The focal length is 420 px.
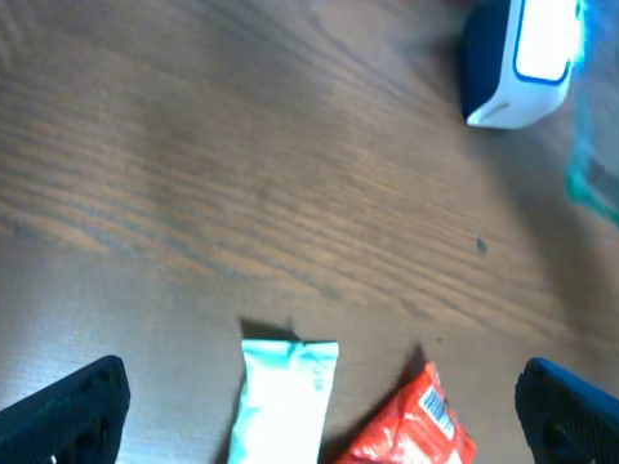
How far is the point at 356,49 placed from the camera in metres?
0.39

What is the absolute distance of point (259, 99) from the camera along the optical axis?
1.134 feet

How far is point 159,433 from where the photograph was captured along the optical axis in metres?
0.29

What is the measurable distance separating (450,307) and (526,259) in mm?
115

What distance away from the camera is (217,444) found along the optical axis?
1.006ft

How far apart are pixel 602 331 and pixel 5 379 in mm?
574

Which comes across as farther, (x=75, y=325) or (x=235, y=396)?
(x=235, y=396)

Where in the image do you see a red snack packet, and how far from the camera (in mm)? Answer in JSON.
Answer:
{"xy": [419, 425], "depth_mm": 341}

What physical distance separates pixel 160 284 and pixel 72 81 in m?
0.15

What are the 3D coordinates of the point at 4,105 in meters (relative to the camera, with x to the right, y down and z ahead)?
(-0.201, -0.084, 0.278)

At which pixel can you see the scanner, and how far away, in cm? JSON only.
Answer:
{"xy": [522, 58], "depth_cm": 36.5}

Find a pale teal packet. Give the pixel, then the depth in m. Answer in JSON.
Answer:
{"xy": [289, 400], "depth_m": 0.300}

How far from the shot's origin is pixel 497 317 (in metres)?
0.42

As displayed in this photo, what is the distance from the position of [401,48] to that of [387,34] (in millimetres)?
19

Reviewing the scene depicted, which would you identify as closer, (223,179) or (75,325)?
(75,325)

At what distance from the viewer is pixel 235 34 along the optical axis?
1.126 feet

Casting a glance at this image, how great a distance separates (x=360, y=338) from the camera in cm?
35.9

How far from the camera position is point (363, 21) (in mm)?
392

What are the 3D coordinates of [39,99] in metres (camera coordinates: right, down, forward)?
(-0.183, -0.090, 0.286)

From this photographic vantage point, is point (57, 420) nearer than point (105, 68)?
Yes
